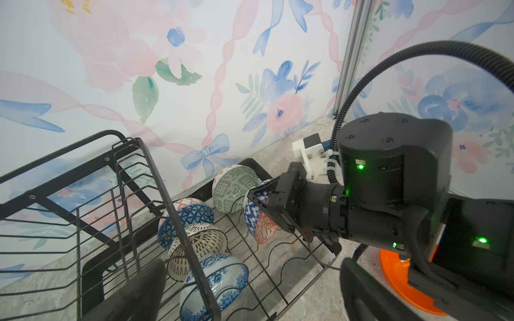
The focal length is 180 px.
Work out how far left or right the green-white bowl near (233, 188) is from the claw. Left 4.5cm.
Question for the scene: gripper goes 40cm ahead in its facing direction — is the green-white bowl near (233, 188) still beyond it? (Y/N) N.
